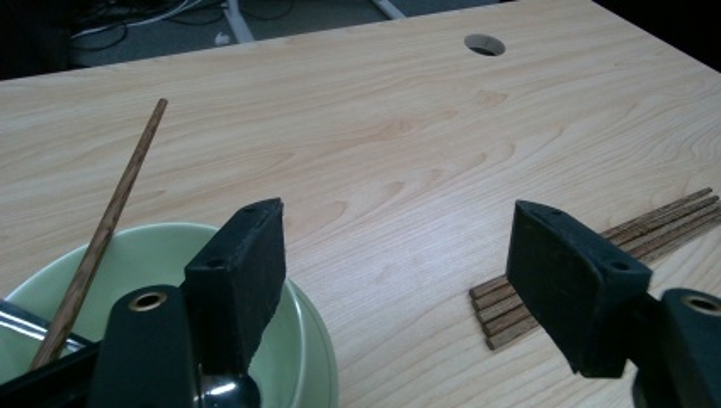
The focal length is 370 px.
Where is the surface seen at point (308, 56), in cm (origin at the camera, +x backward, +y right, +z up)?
(-38.6, -5.5, 15.5)

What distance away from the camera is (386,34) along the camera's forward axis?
0.429 m

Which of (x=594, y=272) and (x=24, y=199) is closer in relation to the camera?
(x=594, y=272)

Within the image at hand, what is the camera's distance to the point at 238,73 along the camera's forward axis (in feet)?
1.170

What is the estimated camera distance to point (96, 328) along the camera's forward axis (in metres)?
0.165

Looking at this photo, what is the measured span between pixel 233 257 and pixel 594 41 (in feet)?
1.840

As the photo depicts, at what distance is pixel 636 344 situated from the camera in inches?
2.60

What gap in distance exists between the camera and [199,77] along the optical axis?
0.347m

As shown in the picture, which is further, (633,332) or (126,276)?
(126,276)

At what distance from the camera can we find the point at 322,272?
0.236 meters

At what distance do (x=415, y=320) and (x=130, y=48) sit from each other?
64.72 inches

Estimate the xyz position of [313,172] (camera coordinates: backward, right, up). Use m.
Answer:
(-0.288, -0.037, 0.025)

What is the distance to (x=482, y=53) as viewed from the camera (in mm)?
429

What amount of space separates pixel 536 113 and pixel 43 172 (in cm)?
42.0

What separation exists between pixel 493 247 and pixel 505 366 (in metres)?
0.080

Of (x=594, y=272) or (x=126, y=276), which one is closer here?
(x=594, y=272)

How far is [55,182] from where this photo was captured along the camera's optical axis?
259 mm
